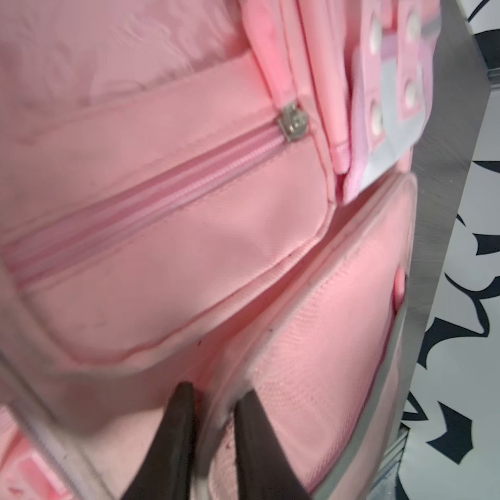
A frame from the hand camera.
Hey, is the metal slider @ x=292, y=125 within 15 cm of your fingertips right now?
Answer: yes
